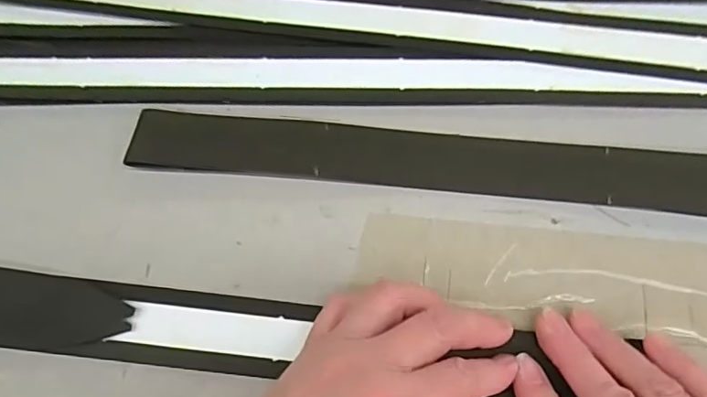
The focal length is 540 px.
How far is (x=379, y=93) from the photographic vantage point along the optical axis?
31.1 cm

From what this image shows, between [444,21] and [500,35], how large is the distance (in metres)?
0.035

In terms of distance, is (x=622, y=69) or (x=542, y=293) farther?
(x=622, y=69)

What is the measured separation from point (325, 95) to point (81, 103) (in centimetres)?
13.3

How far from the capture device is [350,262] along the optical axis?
0.273 meters

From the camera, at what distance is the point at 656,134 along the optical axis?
0.298 metres

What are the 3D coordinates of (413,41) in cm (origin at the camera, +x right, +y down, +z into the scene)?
(3.7, -9.4, 31.8)

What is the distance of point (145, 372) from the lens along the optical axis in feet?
0.849

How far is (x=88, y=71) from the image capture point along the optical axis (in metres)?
0.318

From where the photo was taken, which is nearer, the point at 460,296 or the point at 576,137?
the point at 460,296

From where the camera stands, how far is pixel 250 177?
11.31 inches

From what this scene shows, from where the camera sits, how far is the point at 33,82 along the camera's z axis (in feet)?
1.035

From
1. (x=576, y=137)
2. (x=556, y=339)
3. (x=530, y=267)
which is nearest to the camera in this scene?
(x=556, y=339)

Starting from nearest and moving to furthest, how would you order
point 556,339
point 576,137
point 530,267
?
point 556,339 → point 530,267 → point 576,137

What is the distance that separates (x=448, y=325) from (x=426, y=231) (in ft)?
0.212

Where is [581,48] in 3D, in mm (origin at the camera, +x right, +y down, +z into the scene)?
(137, -89, 308)

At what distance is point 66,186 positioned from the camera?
0.288 metres

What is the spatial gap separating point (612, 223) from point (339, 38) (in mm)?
188

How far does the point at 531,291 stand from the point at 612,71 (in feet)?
0.471

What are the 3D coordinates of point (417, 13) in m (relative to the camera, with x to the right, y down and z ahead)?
(0.040, -0.113, 0.323)

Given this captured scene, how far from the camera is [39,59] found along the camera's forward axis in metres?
0.322

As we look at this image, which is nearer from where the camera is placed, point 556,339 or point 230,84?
point 556,339

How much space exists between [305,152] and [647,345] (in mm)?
196
